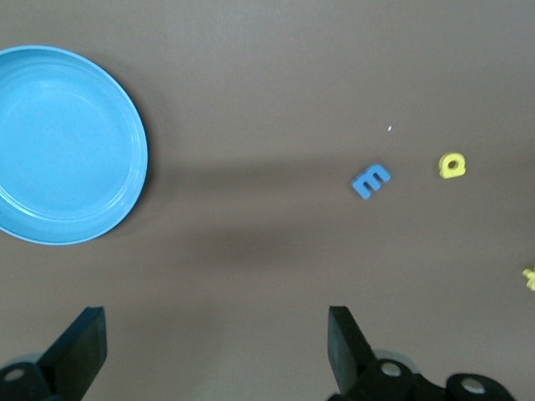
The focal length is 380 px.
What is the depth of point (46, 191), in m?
0.39
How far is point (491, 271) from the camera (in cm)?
43.1
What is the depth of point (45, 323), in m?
0.43
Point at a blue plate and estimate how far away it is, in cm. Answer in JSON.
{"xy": [43, 143], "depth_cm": 38.3}
